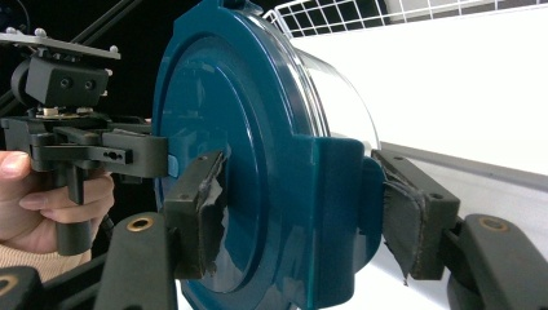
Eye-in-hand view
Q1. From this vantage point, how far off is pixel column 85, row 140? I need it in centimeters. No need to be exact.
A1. Close to 16 centimeters.

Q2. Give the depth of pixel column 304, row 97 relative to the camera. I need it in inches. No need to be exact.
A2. It's 3 inches away.

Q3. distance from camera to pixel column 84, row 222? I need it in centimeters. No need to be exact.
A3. Pixel column 84, row 222 sits about 22 centimeters away.

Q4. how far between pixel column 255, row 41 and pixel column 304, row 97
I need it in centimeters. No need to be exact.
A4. Approximately 2 centimeters.

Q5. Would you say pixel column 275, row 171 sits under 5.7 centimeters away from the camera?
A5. Nope.

